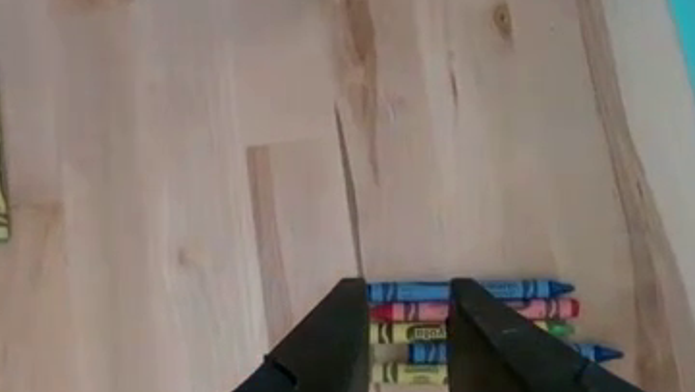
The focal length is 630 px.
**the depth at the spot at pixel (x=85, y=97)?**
29.9 centimeters

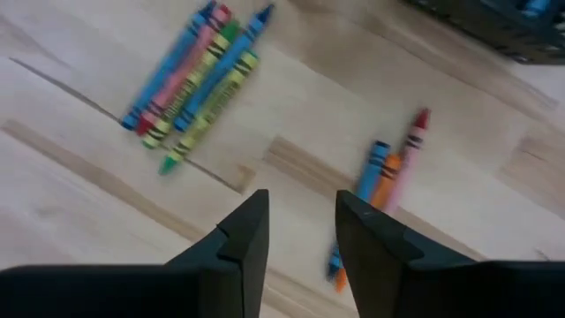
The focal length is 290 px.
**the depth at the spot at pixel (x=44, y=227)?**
18.7 centimeters

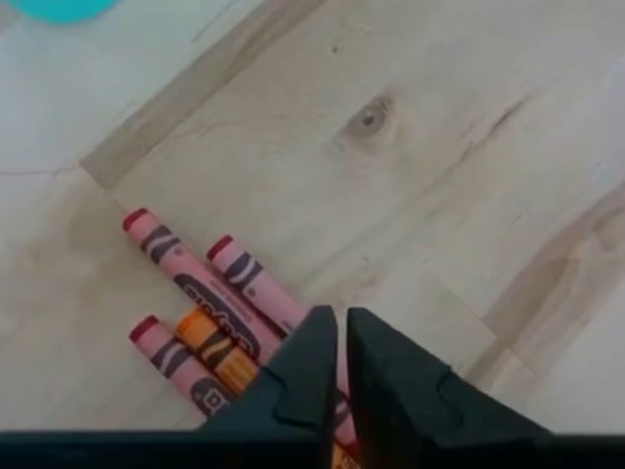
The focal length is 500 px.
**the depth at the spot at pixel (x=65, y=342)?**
12.3 centimeters

